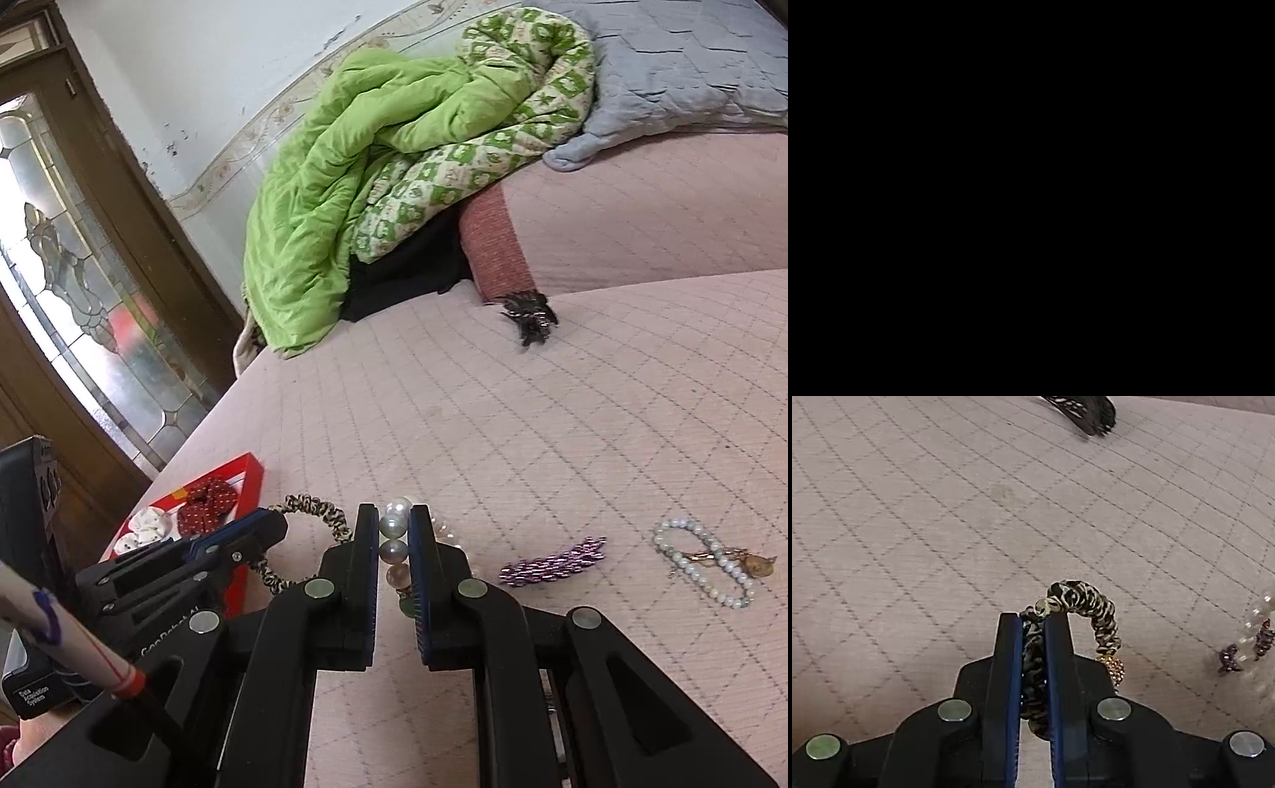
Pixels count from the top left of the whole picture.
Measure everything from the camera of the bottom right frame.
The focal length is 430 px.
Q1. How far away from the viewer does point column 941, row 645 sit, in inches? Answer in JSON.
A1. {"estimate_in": 8.9}

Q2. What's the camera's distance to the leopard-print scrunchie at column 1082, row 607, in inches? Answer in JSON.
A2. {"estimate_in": 5.6}

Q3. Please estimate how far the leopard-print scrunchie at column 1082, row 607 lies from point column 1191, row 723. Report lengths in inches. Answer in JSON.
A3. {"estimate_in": 4.6}

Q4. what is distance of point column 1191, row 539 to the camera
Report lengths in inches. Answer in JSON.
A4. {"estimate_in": 12.2}

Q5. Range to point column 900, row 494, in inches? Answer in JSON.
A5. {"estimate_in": 12.0}

